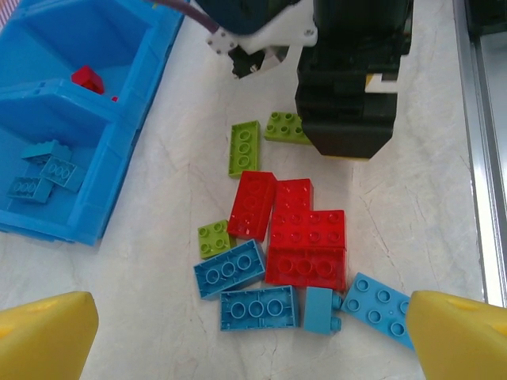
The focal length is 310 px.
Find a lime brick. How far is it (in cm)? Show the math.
Location: (285, 127)
Endpoints: (287, 142), (290, 113)
Span in the image = √((290 − 287)² + (142 − 113)²) = 29 px
Actual span ≈ 3.2 cm
Distance = focal length × actual span ÷ span in the image = 310 × 3.2 ÷ 29 = 34.2 cm
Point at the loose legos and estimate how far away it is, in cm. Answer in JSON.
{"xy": [305, 237], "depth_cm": 26.2}
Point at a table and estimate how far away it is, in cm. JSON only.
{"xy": [412, 206], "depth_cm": 26.0}
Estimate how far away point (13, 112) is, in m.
0.388
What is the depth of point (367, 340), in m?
0.234
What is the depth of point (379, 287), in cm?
22.8
